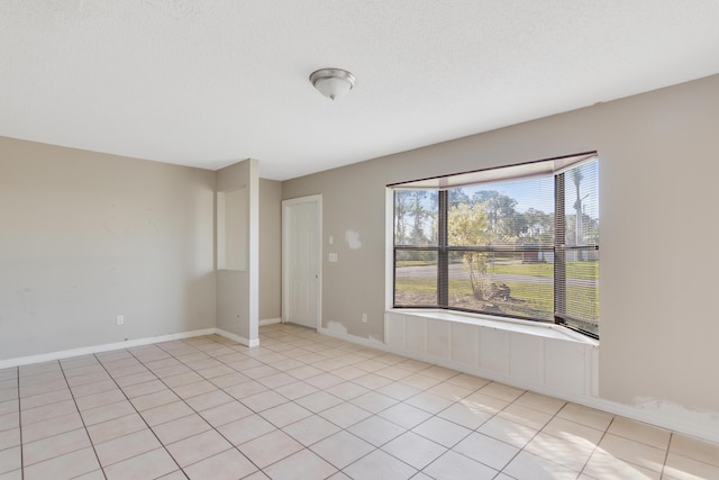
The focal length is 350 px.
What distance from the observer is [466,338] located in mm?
3705

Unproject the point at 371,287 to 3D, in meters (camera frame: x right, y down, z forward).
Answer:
(0.16, 0.63, 4.66)

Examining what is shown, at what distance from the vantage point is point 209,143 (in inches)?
156

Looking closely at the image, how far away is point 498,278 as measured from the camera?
12.7 ft

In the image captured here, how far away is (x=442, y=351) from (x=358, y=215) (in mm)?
2063

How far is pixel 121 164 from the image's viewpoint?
4.55 meters

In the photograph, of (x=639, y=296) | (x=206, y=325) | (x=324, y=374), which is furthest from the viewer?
(x=206, y=325)

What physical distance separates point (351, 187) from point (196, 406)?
3.22 m

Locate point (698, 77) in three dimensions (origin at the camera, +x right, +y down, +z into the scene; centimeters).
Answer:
(233, -112, 240)

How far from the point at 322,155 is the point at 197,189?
211 cm

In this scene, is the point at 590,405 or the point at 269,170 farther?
the point at 269,170

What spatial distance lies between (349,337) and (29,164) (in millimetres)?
4335

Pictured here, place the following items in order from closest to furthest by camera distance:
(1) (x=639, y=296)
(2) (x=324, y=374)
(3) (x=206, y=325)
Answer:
(1) (x=639, y=296) < (2) (x=324, y=374) < (3) (x=206, y=325)

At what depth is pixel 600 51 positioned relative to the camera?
6.77 ft

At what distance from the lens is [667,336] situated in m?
2.52

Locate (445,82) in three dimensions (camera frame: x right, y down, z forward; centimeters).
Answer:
(61, -111, 247)

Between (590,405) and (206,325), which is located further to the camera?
(206,325)

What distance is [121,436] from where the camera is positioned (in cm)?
245

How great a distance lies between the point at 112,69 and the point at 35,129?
6.74ft

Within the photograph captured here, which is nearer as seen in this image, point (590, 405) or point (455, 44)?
point (455, 44)

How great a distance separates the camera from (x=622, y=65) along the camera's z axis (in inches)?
88.0

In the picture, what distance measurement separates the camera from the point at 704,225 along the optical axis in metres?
2.39

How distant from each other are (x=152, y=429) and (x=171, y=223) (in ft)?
10.3
